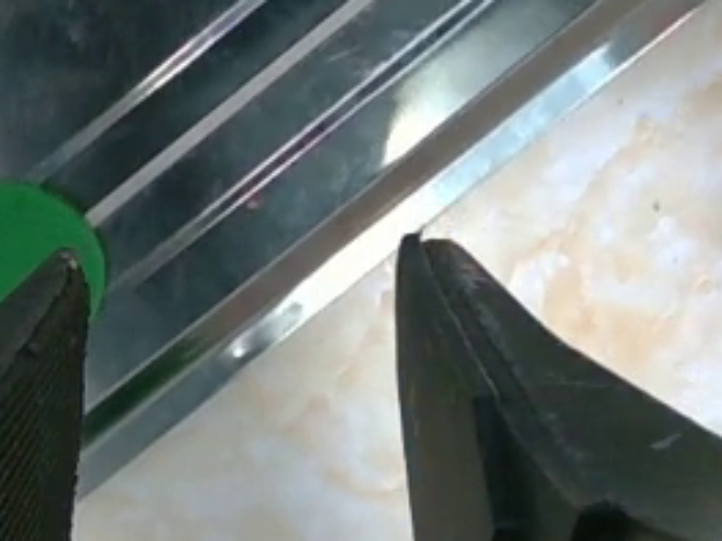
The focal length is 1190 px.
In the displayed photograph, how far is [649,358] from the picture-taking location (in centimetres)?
38.3

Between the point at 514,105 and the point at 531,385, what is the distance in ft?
0.887

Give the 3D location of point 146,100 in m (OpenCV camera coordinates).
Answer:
(-0.068, -0.053, 0.365)

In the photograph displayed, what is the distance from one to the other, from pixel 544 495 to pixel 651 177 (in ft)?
1.013

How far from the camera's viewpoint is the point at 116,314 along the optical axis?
375mm

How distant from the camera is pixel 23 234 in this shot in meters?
0.365

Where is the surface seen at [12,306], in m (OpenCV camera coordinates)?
(-0.036, 0.004, 0.121)

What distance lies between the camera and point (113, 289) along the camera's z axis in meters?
0.374

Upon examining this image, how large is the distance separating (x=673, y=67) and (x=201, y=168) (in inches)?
5.87

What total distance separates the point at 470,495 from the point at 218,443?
0.290 metres

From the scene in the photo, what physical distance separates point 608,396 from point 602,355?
28.7 cm

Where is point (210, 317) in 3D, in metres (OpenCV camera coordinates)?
(-0.048, 0.014, 0.374)

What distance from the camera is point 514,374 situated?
10.3 centimetres

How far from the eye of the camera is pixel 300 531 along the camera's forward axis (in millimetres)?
388

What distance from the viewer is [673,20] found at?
36.3 centimetres

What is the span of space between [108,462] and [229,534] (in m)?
0.045

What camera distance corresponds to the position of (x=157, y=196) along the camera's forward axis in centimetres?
37.0

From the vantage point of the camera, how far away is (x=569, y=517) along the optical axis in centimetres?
7.2
